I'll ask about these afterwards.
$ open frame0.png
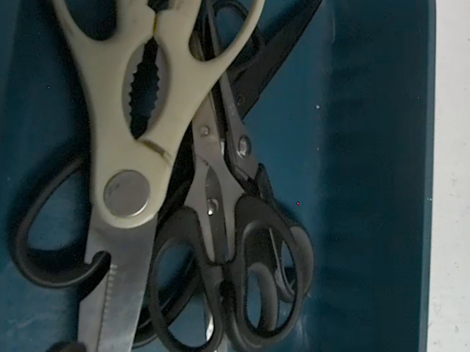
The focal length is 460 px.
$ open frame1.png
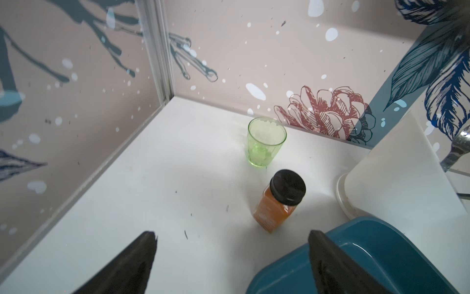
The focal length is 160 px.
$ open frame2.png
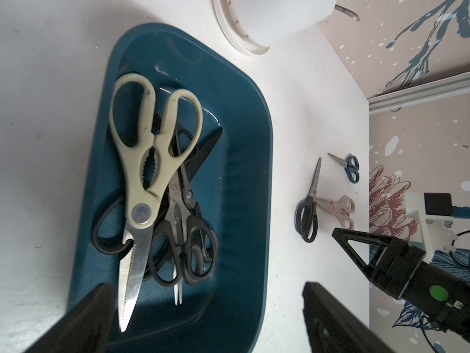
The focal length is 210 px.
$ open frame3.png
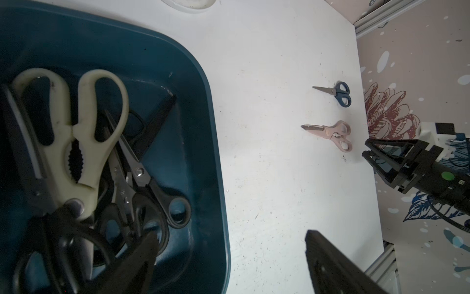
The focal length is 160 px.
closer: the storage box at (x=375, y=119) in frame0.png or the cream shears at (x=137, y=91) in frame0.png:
the cream shears
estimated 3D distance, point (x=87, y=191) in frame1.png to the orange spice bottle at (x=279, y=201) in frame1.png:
32.2 cm
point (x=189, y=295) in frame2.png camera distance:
21.9 cm
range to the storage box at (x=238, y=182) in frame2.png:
24.6 cm
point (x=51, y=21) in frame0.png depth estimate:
17.6 cm
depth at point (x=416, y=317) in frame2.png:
65.8 cm
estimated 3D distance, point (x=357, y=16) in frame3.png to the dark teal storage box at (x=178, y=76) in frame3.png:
76.1 cm
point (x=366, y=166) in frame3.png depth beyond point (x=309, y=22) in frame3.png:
9.3 cm
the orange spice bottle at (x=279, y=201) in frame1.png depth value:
20.6 cm
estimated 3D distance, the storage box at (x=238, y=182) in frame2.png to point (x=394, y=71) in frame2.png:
75.5 cm
